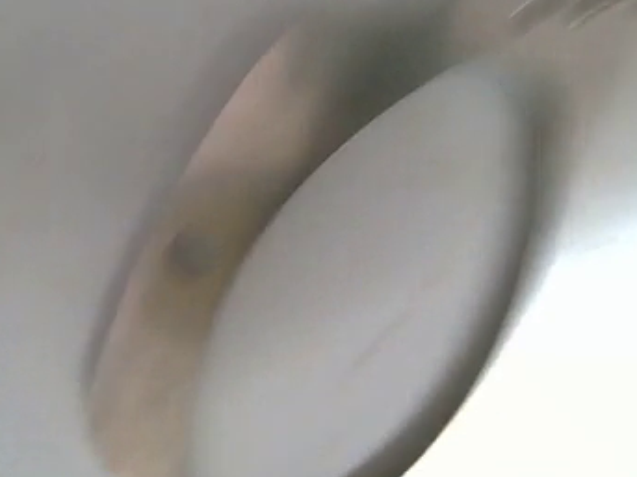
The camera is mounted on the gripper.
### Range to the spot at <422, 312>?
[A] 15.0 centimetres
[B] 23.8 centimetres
[A] 15.0 centimetres

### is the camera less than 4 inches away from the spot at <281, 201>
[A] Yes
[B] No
[B] No

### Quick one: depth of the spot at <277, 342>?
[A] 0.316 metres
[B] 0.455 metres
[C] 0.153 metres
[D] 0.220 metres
[C] 0.153 metres

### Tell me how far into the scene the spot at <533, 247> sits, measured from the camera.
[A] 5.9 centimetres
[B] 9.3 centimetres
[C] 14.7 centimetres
[C] 14.7 centimetres

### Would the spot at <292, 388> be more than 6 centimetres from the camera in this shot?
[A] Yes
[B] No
[A] Yes

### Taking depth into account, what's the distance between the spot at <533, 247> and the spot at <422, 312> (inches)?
1.0 inches.

